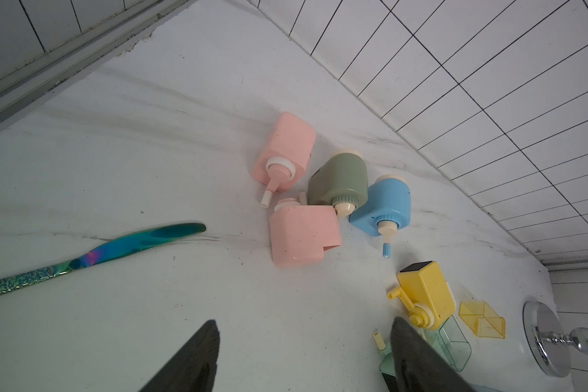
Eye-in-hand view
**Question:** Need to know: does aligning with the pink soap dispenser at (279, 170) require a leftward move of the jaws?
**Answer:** Yep

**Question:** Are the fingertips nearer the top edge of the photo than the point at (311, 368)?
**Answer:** Yep

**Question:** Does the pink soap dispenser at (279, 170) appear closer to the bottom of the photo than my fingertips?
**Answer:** Nope

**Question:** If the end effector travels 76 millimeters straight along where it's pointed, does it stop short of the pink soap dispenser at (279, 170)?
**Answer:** Yep

